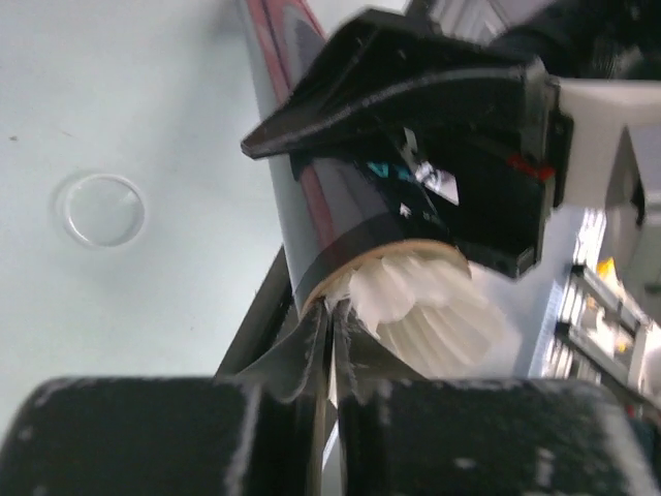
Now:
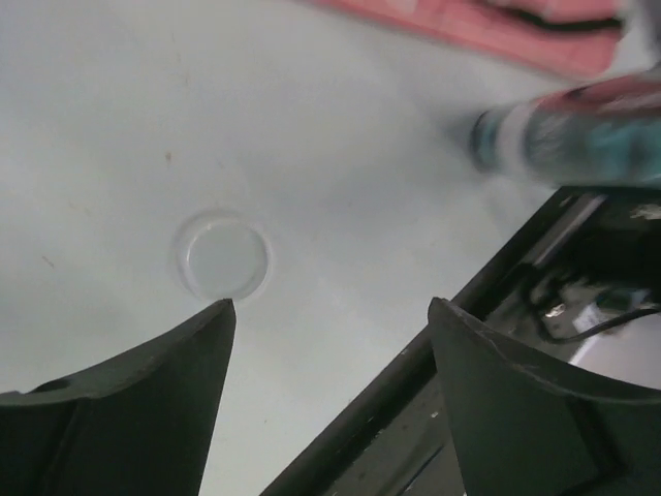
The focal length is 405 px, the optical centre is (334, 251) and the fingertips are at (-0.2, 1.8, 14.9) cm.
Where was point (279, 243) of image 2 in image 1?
[144, 184]
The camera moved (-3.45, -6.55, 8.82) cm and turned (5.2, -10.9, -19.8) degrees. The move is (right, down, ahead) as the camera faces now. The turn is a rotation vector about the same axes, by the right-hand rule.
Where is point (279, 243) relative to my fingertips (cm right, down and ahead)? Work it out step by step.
Match in image 1: (144, 184)
Lens distortion: small
Corrected for the turn = (144, 184) rotated by (-5.2, 10.9, 19.8) degrees = (257, 181)
Shift in y = 181 - 243 = -62 px
Pixels from centre = 181 - 251 = -70 px
Depth = (focal length * move down - pixels from centre * move ahead) / shift = (405 * (-6.55) - (-70) * 8.82) / (-62) = (-2652.75 - (-617.4)) / (-62) = -2035.35 / (-62) = 32.8 cm
Right of the camera = (x - centre x) * depth / focal length = (279 - 334) * 32.8 / 405 = -4.5 cm
Down from the camera = (y - centre y) * depth / focal length = (243 - 251) * 32.8 / 405 = -0.6 cm
Offset = (right, down, depth) - fingertips = (-4.5, -0.6, 32.8) - (-0.2, 1.8, 14.9) = (-4.3, -2.4, 17.9) cm
Would the fingertips close on that exact spot? no
